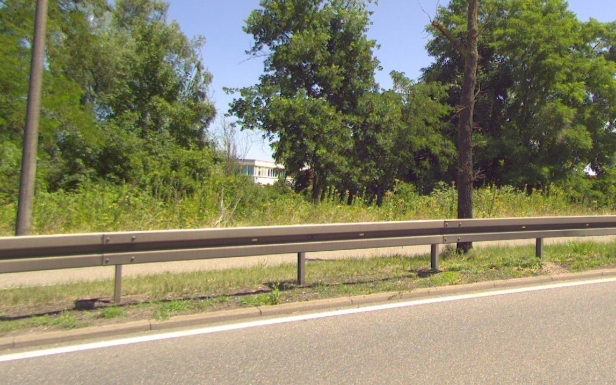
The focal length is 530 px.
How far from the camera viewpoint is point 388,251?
27.6 ft

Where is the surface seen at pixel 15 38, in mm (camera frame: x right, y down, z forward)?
(-8877, -4558, 17334)

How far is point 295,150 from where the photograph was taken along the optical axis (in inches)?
756

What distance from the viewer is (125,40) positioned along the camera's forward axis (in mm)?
24923

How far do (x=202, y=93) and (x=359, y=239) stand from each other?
914 inches

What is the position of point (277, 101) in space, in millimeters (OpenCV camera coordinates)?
(-1025, -3063, 18550)

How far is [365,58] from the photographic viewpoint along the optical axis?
70.6 feet

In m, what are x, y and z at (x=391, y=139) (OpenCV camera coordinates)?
(3.66, -2.20, 22.59)

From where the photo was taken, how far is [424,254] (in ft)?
26.4

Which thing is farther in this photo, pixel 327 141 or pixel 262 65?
pixel 262 65

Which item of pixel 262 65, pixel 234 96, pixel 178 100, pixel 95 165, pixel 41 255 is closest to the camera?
pixel 41 255

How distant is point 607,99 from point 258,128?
17518mm

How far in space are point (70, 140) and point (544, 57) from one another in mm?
18924

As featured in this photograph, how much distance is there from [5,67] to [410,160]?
1529 centimetres

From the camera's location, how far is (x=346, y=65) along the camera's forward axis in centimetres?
2149

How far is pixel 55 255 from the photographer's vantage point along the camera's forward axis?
5129 millimetres

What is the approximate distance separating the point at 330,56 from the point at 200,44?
430 inches

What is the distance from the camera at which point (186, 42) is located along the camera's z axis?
2873 centimetres

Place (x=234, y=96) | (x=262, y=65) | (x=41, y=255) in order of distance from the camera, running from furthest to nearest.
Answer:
(x=262, y=65), (x=234, y=96), (x=41, y=255)

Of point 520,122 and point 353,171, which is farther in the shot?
point 520,122

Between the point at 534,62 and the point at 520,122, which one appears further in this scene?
the point at 520,122

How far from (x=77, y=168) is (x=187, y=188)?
657 centimetres

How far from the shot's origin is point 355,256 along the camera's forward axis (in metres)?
8.34
